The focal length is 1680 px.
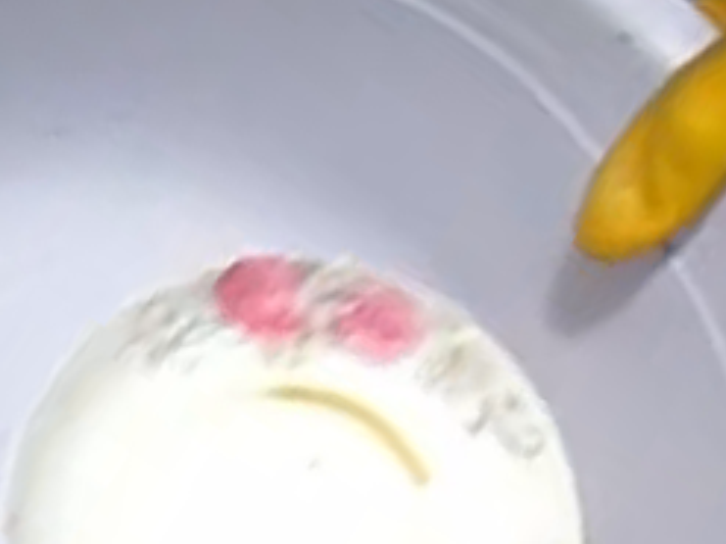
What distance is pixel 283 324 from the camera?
0.562 meters

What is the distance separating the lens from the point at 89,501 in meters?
0.533

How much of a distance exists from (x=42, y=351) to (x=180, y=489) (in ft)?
0.239

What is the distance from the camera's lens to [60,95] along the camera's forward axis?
0.551 metres

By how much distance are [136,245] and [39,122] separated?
0.054m

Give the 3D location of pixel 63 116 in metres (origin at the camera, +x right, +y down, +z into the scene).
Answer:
(-0.096, -0.050, 0.555)

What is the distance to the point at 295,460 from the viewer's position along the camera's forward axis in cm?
55.7

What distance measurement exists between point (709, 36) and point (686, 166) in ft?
0.141

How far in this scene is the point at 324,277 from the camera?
55.6 centimetres

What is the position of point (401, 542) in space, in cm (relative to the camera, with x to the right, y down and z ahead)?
(1.3, 9.0, 55.7)

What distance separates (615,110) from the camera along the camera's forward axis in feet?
1.578

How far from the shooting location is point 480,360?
0.561 m

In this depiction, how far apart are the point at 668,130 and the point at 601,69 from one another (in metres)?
0.036

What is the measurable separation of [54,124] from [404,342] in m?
0.133

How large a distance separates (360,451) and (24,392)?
115 millimetres

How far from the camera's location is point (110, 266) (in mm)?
579

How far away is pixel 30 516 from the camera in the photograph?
0.524 metres

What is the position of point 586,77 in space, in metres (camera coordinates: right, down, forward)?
(0.063, -0.055, 0.476)
